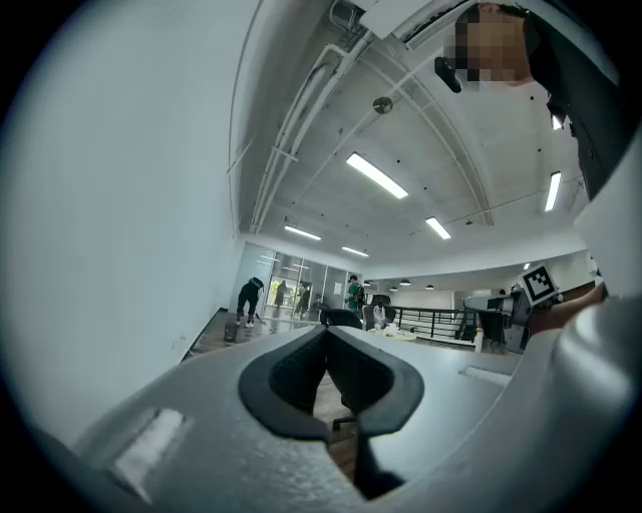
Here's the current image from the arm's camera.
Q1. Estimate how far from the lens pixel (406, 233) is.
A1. ~17.0 ft

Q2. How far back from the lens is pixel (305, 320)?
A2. ~17.3 ft

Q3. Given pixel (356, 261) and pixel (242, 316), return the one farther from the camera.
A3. pixel (356, 261)

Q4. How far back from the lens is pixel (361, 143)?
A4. ~7.4 ft

